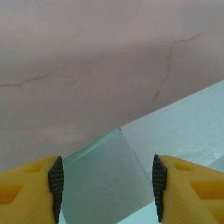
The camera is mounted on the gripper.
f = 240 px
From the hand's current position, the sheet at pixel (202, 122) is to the right.
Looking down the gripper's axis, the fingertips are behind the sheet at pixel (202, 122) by 5 cm.
